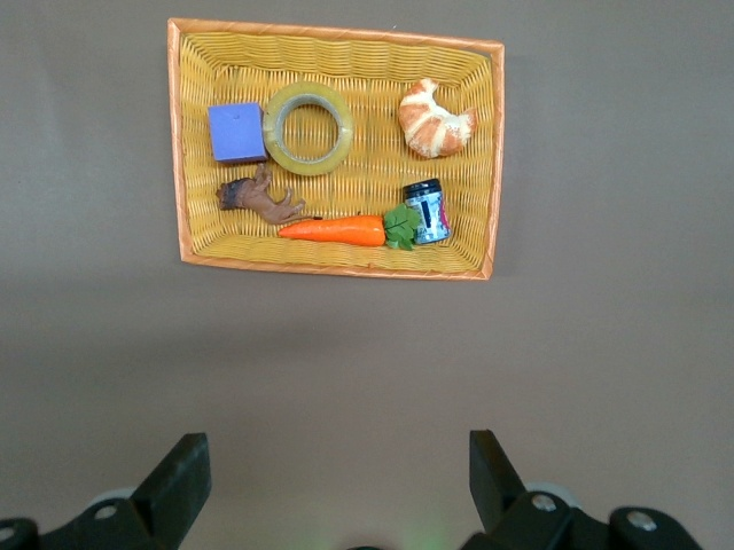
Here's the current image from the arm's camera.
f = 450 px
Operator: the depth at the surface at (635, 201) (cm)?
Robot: approximately 61.8cm
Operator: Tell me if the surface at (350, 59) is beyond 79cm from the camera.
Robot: no
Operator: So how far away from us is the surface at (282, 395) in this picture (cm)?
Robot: approximately 64.9cm
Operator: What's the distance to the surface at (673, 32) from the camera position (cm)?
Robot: approximately 58.1cm
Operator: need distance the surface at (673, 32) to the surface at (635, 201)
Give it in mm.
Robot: approximately 221mm
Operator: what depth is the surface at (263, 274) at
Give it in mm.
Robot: approximately 620mm
